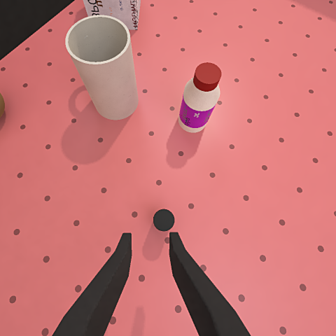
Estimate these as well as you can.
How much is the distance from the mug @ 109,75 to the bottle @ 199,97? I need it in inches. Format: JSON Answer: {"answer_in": 4.3}
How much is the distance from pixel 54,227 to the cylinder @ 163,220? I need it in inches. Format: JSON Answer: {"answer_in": 6.2}
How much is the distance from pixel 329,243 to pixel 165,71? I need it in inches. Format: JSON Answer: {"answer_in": 14.1}
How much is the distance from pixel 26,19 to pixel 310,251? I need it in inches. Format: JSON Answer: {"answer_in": 36.1}
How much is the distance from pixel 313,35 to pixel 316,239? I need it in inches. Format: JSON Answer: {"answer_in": 14.7}
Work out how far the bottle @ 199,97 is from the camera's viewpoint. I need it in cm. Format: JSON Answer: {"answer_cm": 24.4}
